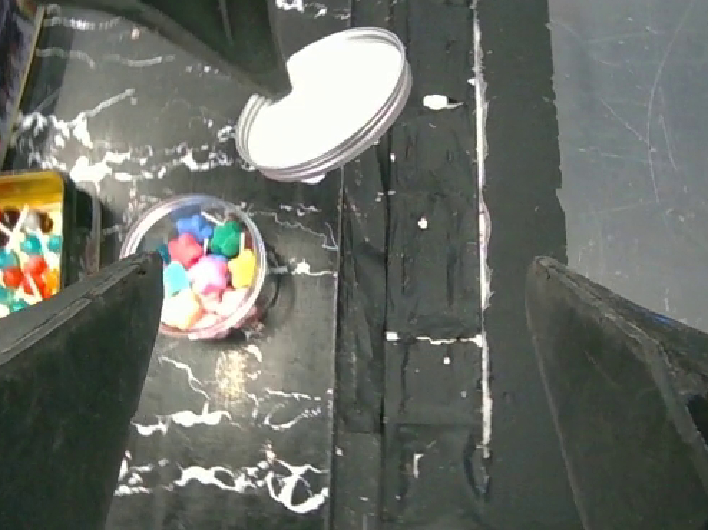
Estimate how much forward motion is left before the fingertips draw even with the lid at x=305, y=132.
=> That'd be 11.1 cm.
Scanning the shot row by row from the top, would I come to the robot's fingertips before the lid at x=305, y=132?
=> No.
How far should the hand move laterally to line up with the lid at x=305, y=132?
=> About 1.7 cm left, I think.
